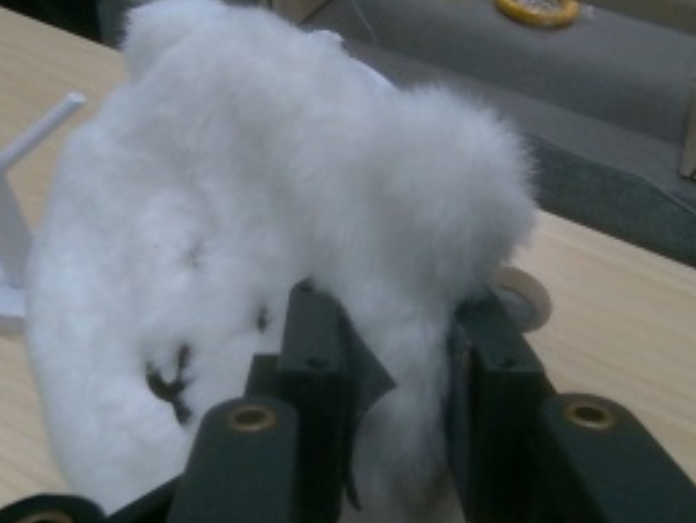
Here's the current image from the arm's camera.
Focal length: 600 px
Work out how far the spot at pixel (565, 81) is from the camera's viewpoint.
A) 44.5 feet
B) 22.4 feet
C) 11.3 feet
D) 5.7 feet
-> D)
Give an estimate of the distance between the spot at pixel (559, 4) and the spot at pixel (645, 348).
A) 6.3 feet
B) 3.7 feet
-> A)
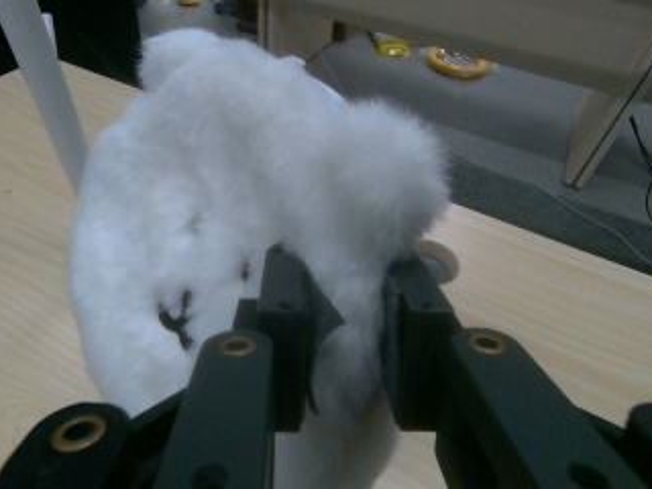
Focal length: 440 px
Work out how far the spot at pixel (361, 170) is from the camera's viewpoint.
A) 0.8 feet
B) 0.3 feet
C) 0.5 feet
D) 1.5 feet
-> B)
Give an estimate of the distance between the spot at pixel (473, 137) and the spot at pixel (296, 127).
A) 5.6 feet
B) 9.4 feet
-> A)
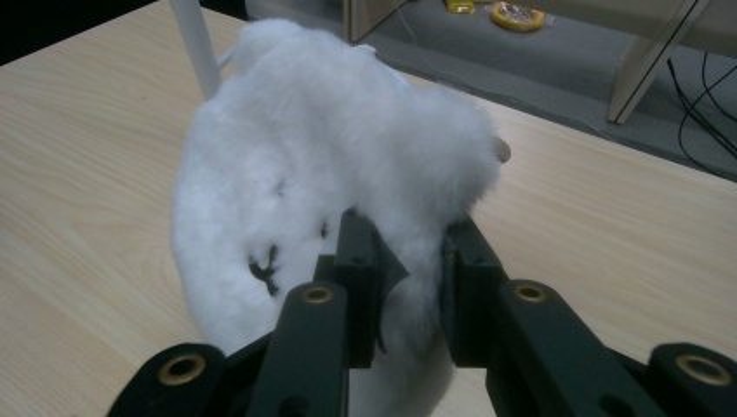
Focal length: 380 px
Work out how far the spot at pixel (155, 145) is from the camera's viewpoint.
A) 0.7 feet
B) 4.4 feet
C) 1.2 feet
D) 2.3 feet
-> C)
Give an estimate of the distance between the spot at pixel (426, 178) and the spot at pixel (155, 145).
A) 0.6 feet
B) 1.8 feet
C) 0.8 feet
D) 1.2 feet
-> D)
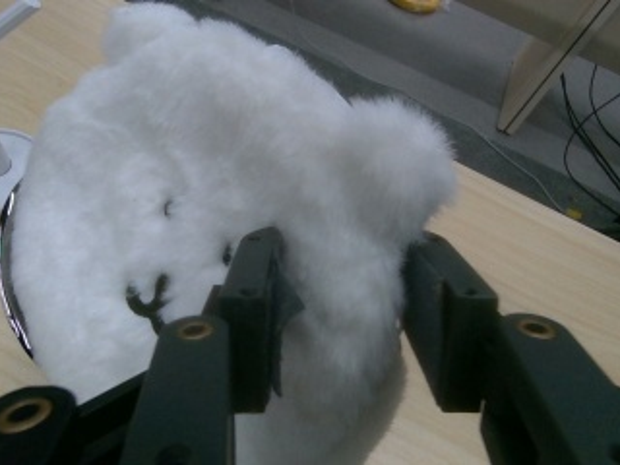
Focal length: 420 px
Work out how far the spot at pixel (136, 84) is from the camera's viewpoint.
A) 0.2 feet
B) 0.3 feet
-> B)
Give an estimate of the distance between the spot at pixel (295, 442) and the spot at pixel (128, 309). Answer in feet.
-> 0.2 feet
